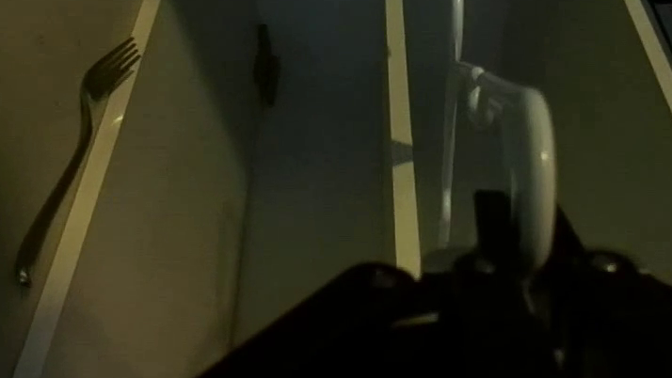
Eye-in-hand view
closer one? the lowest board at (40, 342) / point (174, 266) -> the lowest board at (40, 342)
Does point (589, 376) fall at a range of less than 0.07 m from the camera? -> no
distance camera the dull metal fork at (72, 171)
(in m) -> 0.396 m
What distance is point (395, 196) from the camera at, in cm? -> 39.5 cm
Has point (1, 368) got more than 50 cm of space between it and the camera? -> no
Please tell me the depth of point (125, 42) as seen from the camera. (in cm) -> 44.8 cm
